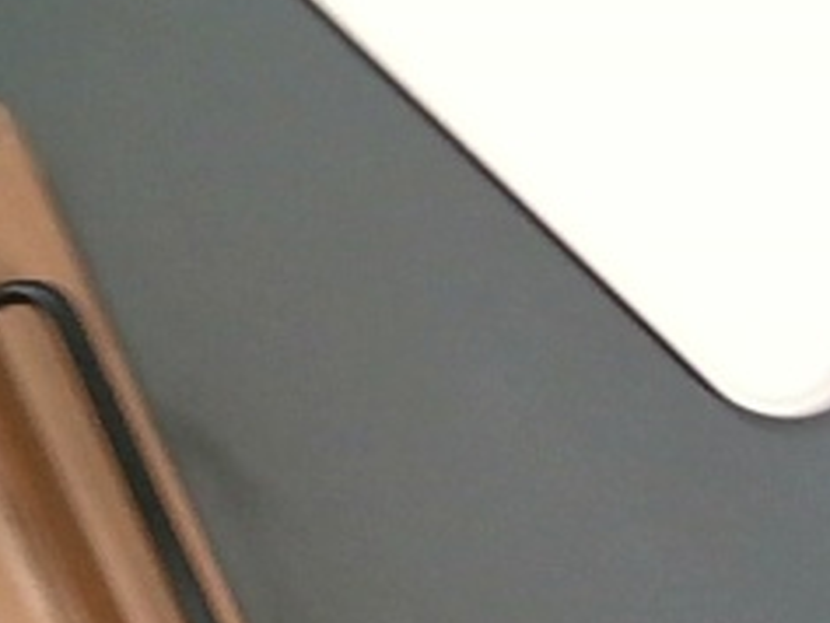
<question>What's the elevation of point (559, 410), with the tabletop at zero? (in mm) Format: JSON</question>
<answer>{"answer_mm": 0}</answer>
